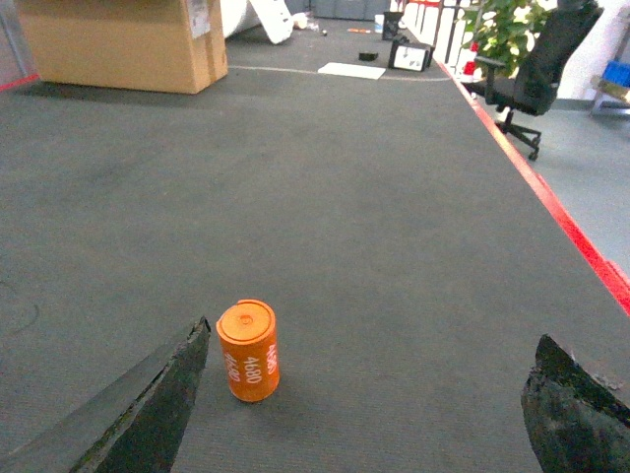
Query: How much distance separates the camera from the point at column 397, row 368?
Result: That's 37.6 centimetres.
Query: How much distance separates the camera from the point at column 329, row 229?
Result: That's 56.8 centimetres.
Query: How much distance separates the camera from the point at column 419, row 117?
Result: That's 100.5 centimetres.
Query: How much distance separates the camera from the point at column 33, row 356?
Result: That's 36.8 centimetres.
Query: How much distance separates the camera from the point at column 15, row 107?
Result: That's 93.7 centimetres.
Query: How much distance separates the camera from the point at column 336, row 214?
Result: That's 60.4 centimetres.
